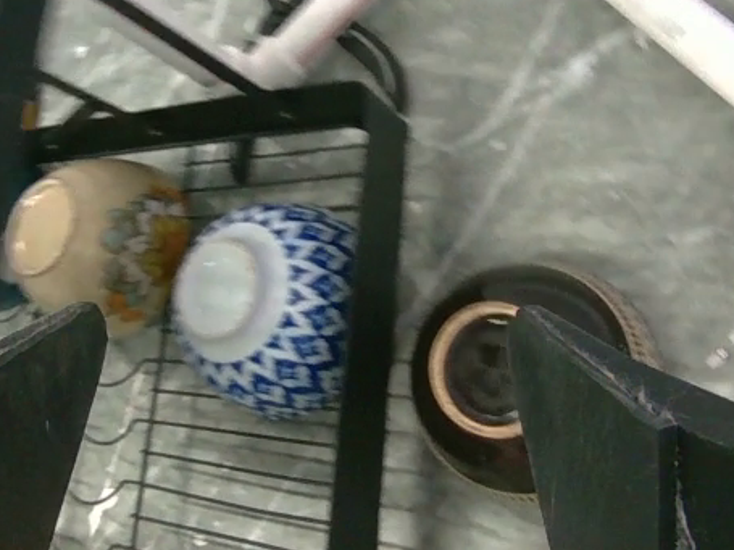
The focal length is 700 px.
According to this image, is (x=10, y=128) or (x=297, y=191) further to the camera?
(x=297, y=191)

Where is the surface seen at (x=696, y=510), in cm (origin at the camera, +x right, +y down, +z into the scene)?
(3.4, 2.5, 7.6)

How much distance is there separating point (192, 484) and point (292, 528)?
7.3cm

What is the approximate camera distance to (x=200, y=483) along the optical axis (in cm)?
41.3

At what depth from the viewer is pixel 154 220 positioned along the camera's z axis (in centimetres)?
40.4

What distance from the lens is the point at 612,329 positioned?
0.290 metres

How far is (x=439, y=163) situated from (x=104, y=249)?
19.2 centimetres

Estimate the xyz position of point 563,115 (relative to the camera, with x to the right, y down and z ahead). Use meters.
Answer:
(0.099, -0.081, 0.354)

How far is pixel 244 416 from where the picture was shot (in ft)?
1.335

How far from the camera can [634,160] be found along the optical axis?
33.4 centimetres

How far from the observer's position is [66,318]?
5.12 inches

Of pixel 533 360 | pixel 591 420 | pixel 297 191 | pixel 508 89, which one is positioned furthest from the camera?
pixel 297 191

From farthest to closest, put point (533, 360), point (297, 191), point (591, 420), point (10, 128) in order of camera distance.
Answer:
point (297, 191)
point (10, 128)
point (533, 360)
point (591, 420)

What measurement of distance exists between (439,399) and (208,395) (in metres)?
0.178

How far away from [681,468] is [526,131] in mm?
302

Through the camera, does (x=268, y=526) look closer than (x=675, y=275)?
No

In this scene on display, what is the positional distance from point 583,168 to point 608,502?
0.268m

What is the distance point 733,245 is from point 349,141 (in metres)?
0.210

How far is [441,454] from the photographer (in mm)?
311

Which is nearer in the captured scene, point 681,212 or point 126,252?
point 681,212

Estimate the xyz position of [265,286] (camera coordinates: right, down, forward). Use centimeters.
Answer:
(-4.7, 0.5, 32.4)

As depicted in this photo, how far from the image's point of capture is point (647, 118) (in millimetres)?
334

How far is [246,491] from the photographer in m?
0.398
